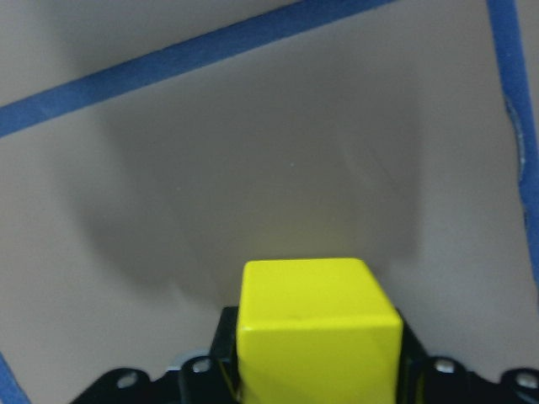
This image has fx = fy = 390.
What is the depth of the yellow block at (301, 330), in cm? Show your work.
Physical size ≈ 5.0 cm
Opposite edges: (236, 330), (403, 330)
Apparent size = 403 - 236 = 167 px
Distance from the camera = focal length × physical size / apparent size = 390 × 5.0 / 167 = 11.7 cm
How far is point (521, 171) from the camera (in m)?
0.156
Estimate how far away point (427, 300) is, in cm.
16.9
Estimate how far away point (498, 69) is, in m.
0.146
